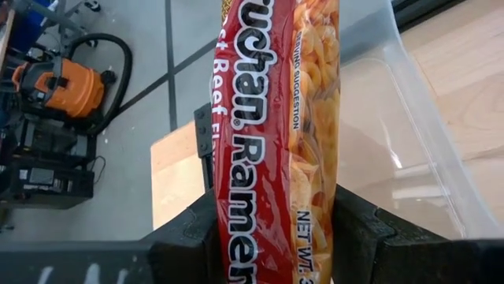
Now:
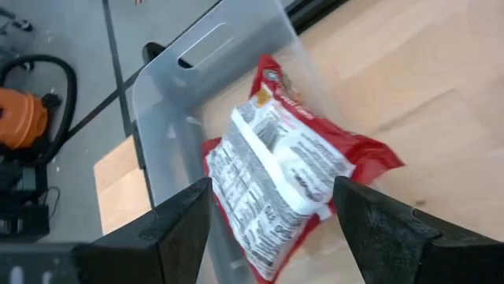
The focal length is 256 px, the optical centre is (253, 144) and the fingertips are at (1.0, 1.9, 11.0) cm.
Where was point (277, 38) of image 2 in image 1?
[371, 38]
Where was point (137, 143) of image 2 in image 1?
[199, 131]
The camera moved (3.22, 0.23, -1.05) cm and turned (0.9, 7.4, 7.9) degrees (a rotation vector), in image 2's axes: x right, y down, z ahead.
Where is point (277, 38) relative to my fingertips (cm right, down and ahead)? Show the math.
Match in image 1: (371, 38)
Lens distortion: small
With the camera's turn undone = (371, 38) rotated by (-0.9, -7.4, -7.9) degrees = (318, 35)
Disparity in x = 318 - 277 = 41 px
Pixels from centre = 318 - 253 = 65 px
Depth = (focal length * move right - pixels from centre * move ahead) / disparity = (256 * 3.22 - 65 * (-1.05)) / 41 = (824.32 - (-68.25)) / 41 = 892.57 / 41 = 21.8 cm
Right of the camera = (x - centre x) * depth / focal length = (277 - 253) * 21.8 / 256 = 2.0 cm
Down from the camera = (y - centre y) * depth / focal length = (38 - 144) * 21.8 / 256 = -9.0 cm
Offset = (right, down, depth) - fingertips = (2.0, -9.0, 21.8) - (1.0, 1.9, 11.0) = (1.0, -10.9, 10.8) cm
Between the fingers? no
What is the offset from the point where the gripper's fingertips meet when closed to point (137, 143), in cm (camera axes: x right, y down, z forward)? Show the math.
Match in image 1: (199, 131)
Lens distortion: small
With the camera's turn undone = (199, 131) rotated by (-0.9, -7.4, -7.9) degrees = (162, 145)
Disparity in x = 162 - 137 = 25 px
Pixels from centre = 162 - 253 = -91 px
Depth = (focal length * move right - pixels from centre * move ahead) / disparity = (256 * 3.22 - (-91) * (-1.05)) / 25 = (824.32 - 95.55) / 25 = 728.77 / 25 = 29.2 cm
Right of the camera = (x - centre x) * depth / focal length = (137 - 253) * 29.2 / 256 = -13.2 cm
Down from the camera = (y - centre y) * depth / focal length = (143 - 144) * 29.2 / 256 = -0.1 cm
Offset = (right, down, depth) - fingertips = (-13.2, -0.1, 29.2) - (1.0, 1.9, 11.0) = (-14.2, -2.0, 18.2) cm
Between the fingers? no
